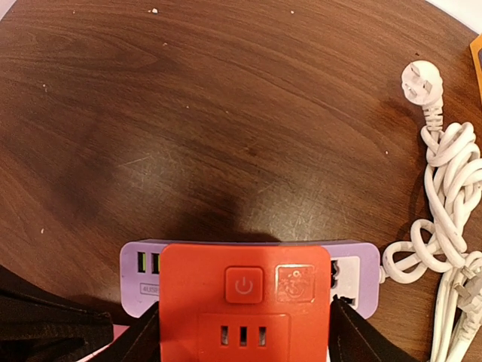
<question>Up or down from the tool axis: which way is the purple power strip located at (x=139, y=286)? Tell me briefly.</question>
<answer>Move the gripper down.</answer>
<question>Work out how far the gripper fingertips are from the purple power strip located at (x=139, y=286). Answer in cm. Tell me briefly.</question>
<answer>It's 7.9 cm.</answer>
